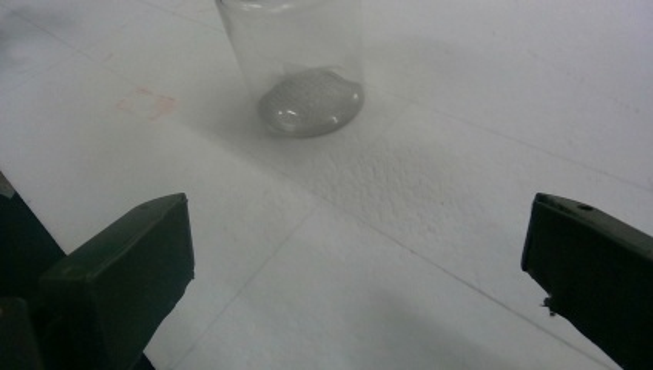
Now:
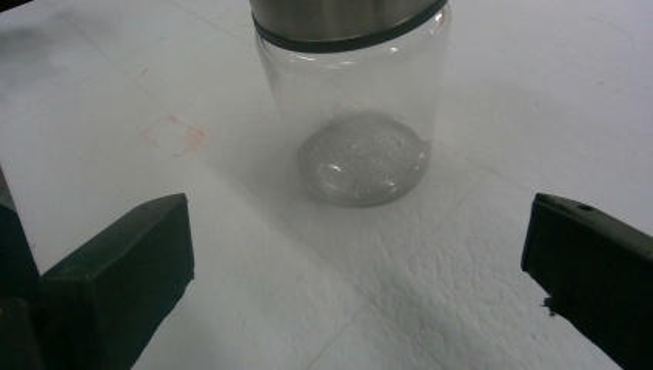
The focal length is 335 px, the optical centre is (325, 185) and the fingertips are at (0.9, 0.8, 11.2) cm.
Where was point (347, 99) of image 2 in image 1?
[292, 48]
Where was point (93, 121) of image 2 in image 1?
[67, 100]
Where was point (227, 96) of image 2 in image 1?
[191, 68]
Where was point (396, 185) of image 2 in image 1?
[338, 118]
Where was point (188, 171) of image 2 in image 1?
[165, 129]
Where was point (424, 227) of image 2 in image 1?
[362, 145]
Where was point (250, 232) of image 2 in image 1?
[223, 165]
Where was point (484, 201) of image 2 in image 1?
[407, 122]
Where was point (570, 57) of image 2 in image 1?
[471, 16]
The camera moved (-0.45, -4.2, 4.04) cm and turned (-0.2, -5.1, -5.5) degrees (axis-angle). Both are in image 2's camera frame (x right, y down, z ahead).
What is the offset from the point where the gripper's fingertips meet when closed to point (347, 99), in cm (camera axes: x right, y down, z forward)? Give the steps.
Same point in image 1: (292, 48)
Lens distortion: small
Without the rotation = (292, 48) rotated by (0.2, 5.1, 5.5) degrees = (335, 46)
Disparity in y = 46 - 99 = -53 px
Pixels from centre = 46 - 185 = -139 px
Depth = (focal length × move down - pixels from centre × move ahead) / disparity = (335 × (-4.2) - (-139) × 4.04) / (-53) = (-1407 - (-561.56)) / (-53) = -845.44 / (-53) = 16.0 cm
Right of the camera = (x - centre x) × depth / focal length = (347 - 325) × 16.0 / 335 = 1.1 cm
Down from the camera = (y - centre y) × depth / focal length = (99 - 185) × 16.0 / 335 = -4.1 cm
From the fingertips = (right, down, depth) - fingertips = (1.1, -4.1, 16.0) - (0.9, 0.8, 11.2) = (0.2, -4.9, 4.8) cm
Between the fingers? no
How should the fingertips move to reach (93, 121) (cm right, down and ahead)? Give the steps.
Same point in image 1: (67, 100)
Lens distortion: small
Without the rotation = (67, 100) rotated by (0.2, 5.1, 5.5) degrees = (120, 82)
Disparity in y = 82 - 121 = -39 px
Pixels from centre = 82 - 185 = -103 px
Depth = (focal length × move down - pixels from centre × move ahead) / disparity = (335 × (-4.2) - (-103) × 4.04) / (-39) = (-1407 - (-416.12)) / (-39) = -990.88 / (-39) = 25.4 cm
Right of the camera ≈ -17.7 cm
Down from the camera ≈ -5.0 cm
From the fingertips = (right, down, depth) - fingertips = (-17.7, -5.0, 25.4) - (0.9, 0.8, 11.2) = (-18.6, -5.8, 14.2) cm
Between the fingers? no
